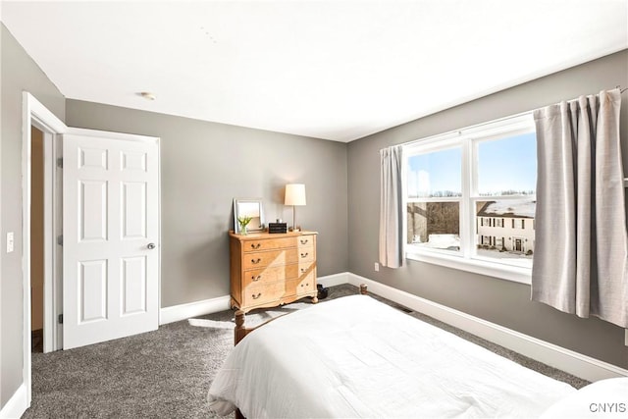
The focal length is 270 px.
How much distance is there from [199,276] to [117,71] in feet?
7.61

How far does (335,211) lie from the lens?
456cm

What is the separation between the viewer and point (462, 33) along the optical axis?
177 centimetres

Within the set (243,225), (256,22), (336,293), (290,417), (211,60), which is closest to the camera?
(290,417)

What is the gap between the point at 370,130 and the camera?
3.95 m

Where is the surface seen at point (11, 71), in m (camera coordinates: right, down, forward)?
(-1.94, -0.89, 1.73)

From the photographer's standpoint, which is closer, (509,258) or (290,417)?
(290,417)

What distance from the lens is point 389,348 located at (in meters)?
1.37

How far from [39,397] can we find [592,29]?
179 inches

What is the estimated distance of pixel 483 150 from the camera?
287 cm

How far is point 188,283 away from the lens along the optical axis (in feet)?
11.0

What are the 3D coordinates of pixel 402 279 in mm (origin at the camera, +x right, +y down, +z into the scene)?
(1201, 942, 3641)

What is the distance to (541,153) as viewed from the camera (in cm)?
229

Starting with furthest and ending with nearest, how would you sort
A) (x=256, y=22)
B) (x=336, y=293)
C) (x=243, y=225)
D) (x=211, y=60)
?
(x=336, y=293)
(x=243, y=225)
(x=211, y=60)
(x=256, y=22)

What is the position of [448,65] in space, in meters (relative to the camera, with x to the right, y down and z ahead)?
(1.09, -1.16, 2.17)

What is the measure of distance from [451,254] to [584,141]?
1.60m

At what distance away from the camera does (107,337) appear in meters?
2.74

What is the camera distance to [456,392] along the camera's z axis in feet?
3.44

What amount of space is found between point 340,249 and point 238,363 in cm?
325

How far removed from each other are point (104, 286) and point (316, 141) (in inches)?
130

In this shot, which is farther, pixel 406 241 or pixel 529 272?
pixel 406 241

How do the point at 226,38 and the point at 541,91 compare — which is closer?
the point at 226,38

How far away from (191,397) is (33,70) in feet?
8.92
